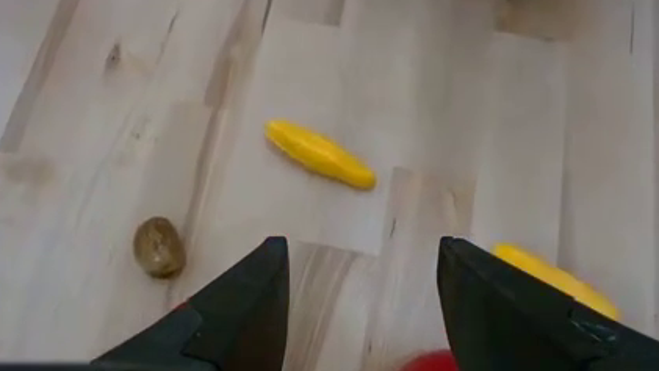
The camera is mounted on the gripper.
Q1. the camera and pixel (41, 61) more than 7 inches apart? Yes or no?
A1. yes

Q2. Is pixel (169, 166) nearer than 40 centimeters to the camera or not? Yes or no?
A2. yes

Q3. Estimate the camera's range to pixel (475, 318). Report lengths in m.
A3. 0.087 meters

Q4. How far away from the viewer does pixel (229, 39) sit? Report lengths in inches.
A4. 11.6 inches

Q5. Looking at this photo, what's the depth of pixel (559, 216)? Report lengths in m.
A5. 0.258 meters

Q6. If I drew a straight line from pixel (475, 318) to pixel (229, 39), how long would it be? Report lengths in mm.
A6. 248 millimeters

